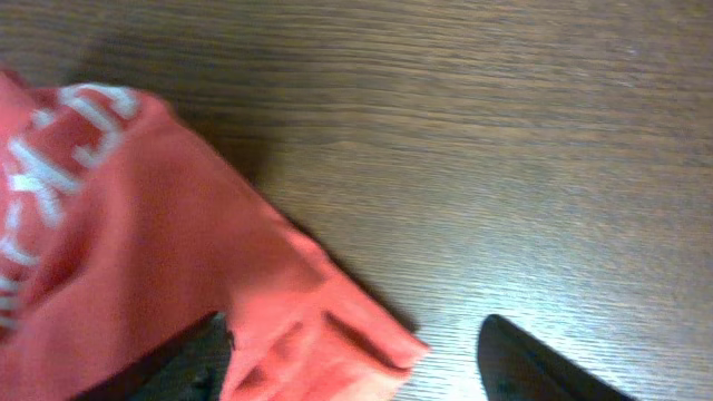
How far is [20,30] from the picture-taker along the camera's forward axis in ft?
0.547

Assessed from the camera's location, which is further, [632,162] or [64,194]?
[632,162]

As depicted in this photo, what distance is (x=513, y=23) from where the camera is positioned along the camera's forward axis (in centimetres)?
15.6

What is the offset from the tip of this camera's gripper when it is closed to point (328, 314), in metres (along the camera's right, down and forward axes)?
(-0.012, 0.021, 0.080)

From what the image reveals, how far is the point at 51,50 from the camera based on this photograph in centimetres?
16.7

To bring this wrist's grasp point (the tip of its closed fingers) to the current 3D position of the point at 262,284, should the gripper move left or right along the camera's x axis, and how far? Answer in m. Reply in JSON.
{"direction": "left", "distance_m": 0.025}

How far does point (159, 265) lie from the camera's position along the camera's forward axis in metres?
0.095

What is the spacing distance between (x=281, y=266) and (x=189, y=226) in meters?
0.028

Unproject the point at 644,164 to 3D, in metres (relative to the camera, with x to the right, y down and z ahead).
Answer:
(0.131, -0.016, 0.161)

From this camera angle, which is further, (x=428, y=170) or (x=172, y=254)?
(x=428, y=170)

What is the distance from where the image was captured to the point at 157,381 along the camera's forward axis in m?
0.062

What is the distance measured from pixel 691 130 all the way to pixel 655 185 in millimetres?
27

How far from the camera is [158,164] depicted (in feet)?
0.343

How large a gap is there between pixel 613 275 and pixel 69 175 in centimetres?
21.8

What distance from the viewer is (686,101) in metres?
0.157

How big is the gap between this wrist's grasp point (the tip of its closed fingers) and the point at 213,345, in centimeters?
3.4

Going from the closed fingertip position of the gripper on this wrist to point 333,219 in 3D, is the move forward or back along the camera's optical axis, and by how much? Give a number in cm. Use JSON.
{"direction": "forward", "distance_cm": 7.6}

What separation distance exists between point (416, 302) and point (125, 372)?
134 millimetres

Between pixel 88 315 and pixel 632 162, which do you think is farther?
pixel 632 162

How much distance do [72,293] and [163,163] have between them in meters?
0.040

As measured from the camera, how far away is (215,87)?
0.166 metres

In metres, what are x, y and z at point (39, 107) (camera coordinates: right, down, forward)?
(-0.096, -0.028, 0.110)

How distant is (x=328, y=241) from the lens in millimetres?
173

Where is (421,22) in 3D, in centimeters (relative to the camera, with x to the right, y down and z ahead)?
(3.0, -7.8, 15.8)
